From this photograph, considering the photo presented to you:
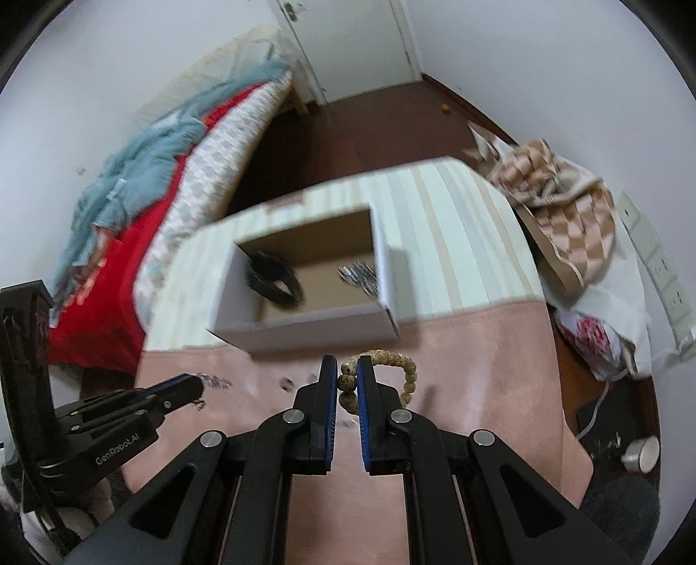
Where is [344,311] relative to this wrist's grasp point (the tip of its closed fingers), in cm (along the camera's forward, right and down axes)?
(7.7, -0.3, -2.4)

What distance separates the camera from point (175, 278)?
0.431 m

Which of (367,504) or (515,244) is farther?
(515,244)

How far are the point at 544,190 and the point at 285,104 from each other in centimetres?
213.1

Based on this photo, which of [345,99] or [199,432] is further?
[345,99]

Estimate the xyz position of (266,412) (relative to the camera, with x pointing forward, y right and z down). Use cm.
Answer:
(25.3, -8.4, 12.3)

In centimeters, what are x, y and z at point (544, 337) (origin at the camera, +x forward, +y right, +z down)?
(20.4, 19.0, 4.0)

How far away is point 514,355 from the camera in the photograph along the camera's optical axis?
0.677 ft

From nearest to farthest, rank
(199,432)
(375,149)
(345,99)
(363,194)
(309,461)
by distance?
(309,461), (199,432), (363,194), (375,149), (345,99)

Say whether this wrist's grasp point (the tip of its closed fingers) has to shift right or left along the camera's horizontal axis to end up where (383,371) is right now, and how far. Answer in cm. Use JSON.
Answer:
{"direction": "right", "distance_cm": 3.3}

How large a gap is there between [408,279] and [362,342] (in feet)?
0.276

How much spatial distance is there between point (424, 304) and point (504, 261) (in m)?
0.105

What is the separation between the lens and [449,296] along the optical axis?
256 mm

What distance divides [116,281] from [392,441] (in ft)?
2.065

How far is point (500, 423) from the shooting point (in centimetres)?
18.2

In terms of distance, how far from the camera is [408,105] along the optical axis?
142.3 cm

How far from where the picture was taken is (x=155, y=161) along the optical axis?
1.971 ft

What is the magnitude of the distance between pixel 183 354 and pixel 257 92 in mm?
1392

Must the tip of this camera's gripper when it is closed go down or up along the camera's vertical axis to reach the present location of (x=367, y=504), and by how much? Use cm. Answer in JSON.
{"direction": "down", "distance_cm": 14.5}

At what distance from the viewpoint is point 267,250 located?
12.28 inches

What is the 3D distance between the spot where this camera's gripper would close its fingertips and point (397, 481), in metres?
0.140

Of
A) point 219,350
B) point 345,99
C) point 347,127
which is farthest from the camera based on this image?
point 345,99

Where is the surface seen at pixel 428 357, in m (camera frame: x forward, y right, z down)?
(0.234, 0.075, 0.057)

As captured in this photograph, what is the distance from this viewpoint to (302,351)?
0.277 m

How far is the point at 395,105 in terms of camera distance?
57.70 inches

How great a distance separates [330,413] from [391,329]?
0.162 m

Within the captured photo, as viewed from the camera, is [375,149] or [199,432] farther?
[375,149]
